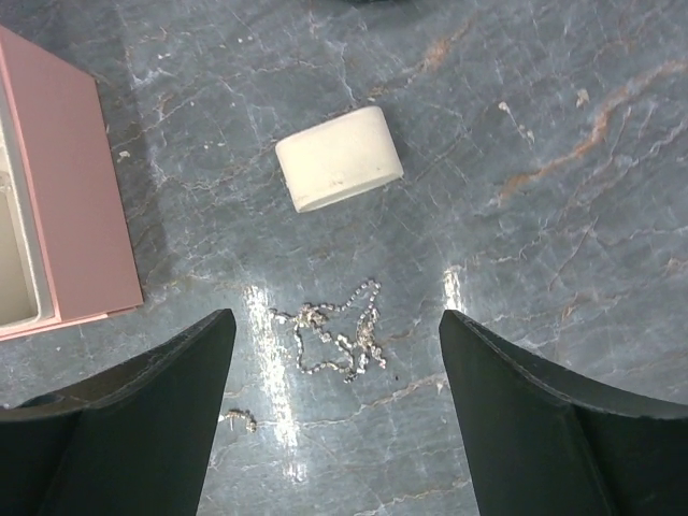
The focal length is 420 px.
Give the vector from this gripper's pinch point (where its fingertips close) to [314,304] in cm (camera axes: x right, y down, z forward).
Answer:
(-1.7, 1.1, 14.1)

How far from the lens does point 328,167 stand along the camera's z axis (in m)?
0.252

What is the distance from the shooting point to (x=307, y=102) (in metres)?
0.287

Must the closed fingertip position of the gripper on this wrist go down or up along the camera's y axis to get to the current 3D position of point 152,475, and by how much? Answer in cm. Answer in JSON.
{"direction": "down", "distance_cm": 2.4}

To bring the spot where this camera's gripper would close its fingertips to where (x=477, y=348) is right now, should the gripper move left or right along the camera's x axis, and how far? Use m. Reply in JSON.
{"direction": "right", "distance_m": 0.037}

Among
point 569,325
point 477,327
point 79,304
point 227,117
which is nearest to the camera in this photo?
point 477,327

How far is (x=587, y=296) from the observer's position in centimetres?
26.6

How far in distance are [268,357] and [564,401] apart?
9.68 inches

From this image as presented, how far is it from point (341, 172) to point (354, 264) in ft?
0.217

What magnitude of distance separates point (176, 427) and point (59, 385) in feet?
0.948

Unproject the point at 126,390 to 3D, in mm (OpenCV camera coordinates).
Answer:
(-42, 25, 80)

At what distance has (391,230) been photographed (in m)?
0.281

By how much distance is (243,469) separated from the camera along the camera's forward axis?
0.300m

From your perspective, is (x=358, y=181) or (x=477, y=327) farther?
(x=358, y=181)

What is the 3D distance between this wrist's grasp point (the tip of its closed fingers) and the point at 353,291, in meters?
0.137

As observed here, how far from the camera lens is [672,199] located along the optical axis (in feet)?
0.844

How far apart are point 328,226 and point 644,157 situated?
204mm

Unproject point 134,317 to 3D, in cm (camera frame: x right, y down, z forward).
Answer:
(-15.3, 4.3, 30.9)

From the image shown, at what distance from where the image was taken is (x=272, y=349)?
0.295m

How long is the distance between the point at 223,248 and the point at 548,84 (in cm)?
24.2

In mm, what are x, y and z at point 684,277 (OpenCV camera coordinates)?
(212, 12, 258)

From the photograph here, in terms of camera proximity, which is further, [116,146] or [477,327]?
[116,146]

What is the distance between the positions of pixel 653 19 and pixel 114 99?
363 millimetres

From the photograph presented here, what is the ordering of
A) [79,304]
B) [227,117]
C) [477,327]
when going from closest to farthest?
[477,327] < [79,304] < [227,117]

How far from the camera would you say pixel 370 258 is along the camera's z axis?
0.931 ft

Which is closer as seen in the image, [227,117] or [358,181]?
[358,181]

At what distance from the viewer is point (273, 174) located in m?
0.292
